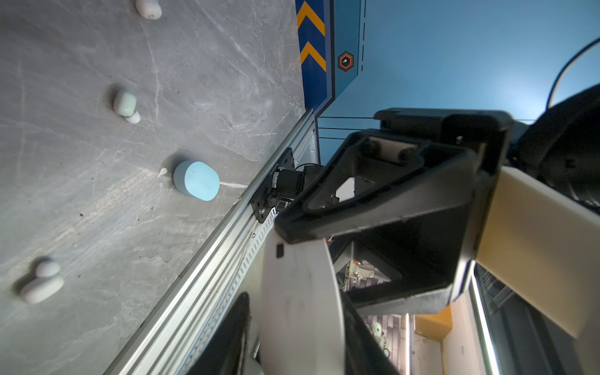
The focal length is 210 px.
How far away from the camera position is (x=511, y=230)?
0.10 meters

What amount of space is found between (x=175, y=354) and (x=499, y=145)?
1.312 ft

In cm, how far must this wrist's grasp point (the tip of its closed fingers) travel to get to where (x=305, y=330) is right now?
3.3

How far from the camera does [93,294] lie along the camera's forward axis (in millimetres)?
193

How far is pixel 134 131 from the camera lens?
20.8cm

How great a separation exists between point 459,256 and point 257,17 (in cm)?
42.8

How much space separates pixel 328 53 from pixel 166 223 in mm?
567

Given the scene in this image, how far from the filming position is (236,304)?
0.08 meters

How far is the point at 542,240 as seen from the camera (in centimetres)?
8.6

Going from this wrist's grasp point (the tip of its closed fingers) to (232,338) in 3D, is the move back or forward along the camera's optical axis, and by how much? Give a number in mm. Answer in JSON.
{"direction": "back", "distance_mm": 27}

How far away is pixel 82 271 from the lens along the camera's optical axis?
183mm

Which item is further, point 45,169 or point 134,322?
point 134,322

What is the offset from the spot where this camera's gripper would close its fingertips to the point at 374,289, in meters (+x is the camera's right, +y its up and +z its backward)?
(0.042, 0.001, -0.012)

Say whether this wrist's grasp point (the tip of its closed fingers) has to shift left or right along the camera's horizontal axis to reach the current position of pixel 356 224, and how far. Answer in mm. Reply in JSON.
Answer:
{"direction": "right", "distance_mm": 25}

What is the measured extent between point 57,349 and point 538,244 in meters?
0.33

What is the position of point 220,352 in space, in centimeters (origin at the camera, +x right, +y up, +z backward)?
(-2.1, -4.6, -6.1)

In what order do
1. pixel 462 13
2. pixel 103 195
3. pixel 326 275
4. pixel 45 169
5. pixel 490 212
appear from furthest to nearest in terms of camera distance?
pixel 462 13 > pixel 103 195 > pixel 45 169 > pixel 490 212 > pixel 326 275

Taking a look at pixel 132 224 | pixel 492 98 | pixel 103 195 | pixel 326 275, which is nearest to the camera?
pixel 326 275

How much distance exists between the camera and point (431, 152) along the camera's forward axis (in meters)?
0.09

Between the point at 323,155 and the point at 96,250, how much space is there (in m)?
0.69

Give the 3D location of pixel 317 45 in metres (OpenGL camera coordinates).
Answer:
(0.071, 0.359, -0.585)

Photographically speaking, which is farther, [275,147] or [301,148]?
[301,148]

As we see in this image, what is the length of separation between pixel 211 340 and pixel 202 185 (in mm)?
219

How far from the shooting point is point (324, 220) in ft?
0.26

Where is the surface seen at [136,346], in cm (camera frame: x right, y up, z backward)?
(-17.9, -17.5, -24.1)

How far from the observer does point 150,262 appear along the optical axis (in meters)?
0.24

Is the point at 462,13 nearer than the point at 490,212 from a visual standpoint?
No
